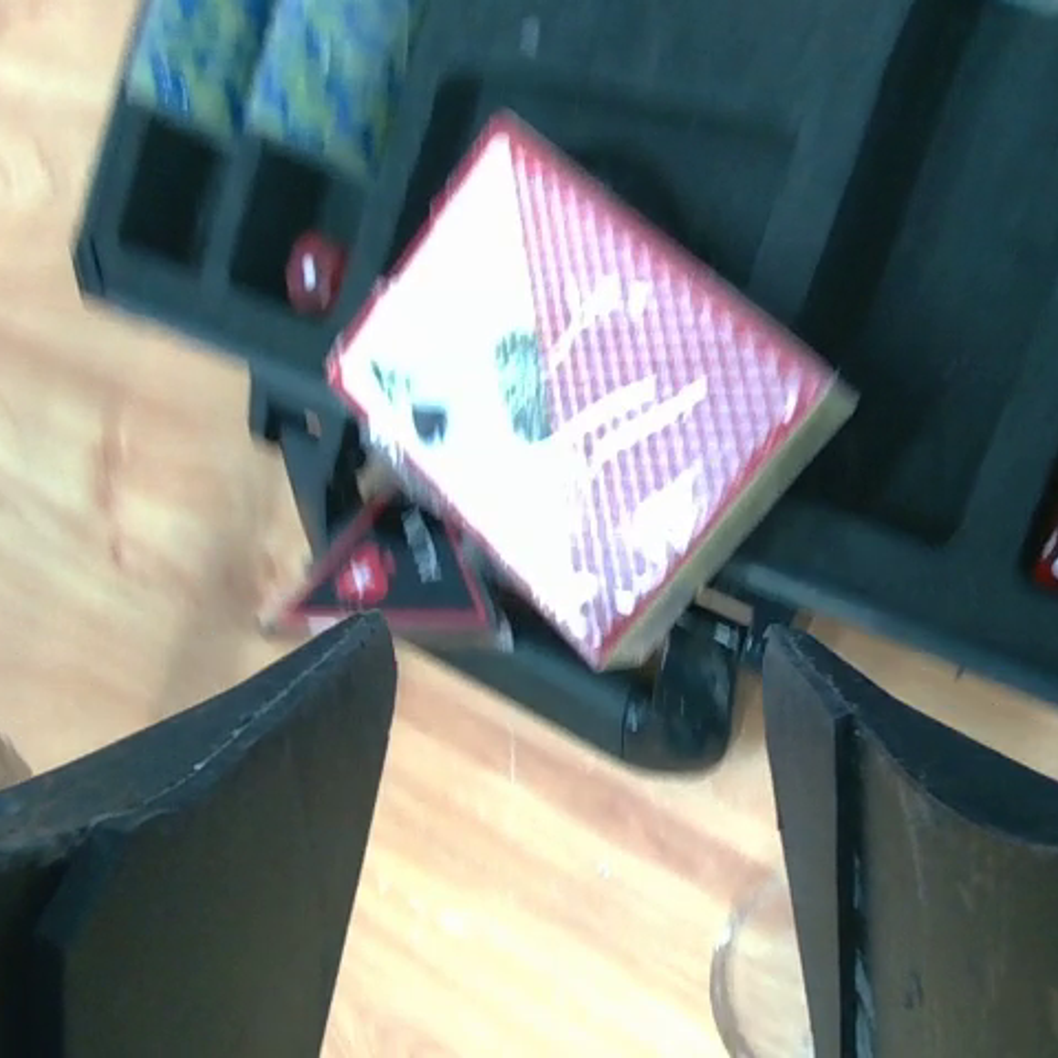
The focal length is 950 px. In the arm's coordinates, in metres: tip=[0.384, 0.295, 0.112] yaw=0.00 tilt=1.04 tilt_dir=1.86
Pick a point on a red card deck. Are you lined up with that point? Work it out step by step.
Red card deck: pixel (571, 384)
Where the gripper would land if lowered straight down: (632, 634)
Gap right in the image ~ -0.012 m
Gap up in the image ~ 0.046 m
Image right, in the arm's axes = (cos(yaw), sin(yaw)) = (cos(0.00), sin(0.00)) = (1.000, 0.000)
Image up, in the arm's axes = (-sin(yaw), cos(yaw)) = (0.000, 1.000)
Move = gap right * image right + gap up * image up = -0.012 * (1.000, 0.000) + 0.046 * (0.000, 1.000) = (-0.012, 0.046) m
Target = tip + move = (0.384, 0.295) + (-0.012, 0.046) = (0.372, 0.341) m
Distance to move = sqrt((-0.012)**2 + 0.046**2) = 0.048 m
Lined up (within 0.02 m)? 0.048 >= 0.02, so no
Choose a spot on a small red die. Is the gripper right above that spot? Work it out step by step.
Small red die: pixel (314, 270)
Where the gripper would land if lowered straight down: (632, 634)
Gap right in the image ~ -0.101 m
Gap up in the image ~ 0.092 m
Image right, in the arm's axes = (cos(yaw), sin(yaw)) = (cos(0.00), sin(0.00)) = (1.000, 0.000)
Image up, in the arm's axes = (-sin(yaw), cos(yaw)) = (0.000, 1.000)
Move = gap right * image right + gap up * image up = -0.101 * (1.000, 0.000) + 0.092 * (0.000, 1.000) = (-0.101, 0.092) m
Target = tip + move = (0.384, 0.295) + (-0.101, 0.092) = (0.283, 0.387) m
Distance to move = sqrt((-0.101)**2 + 0.092**2) = 0.137 m
Lined up (within 0.02 m)? 0.137 >= 0.02, so no
